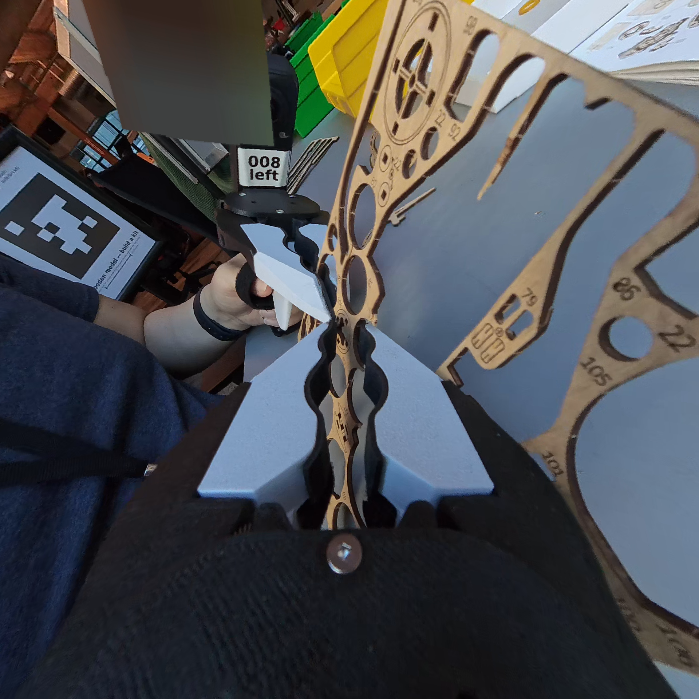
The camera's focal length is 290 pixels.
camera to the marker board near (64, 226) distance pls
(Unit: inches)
Looks like 24.4 in.

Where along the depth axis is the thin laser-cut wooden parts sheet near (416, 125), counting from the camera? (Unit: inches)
The thin laser-cut wooden parts sheet near (416, 125) sits about 3.5 in away.

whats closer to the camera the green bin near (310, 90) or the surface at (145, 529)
The surface at (145, 529) sits closer.

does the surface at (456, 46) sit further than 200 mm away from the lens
No.

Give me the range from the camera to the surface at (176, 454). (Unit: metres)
Its depth is about 0.072 m.

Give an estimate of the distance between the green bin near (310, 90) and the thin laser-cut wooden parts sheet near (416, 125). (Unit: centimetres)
Just about 72.2 cm.

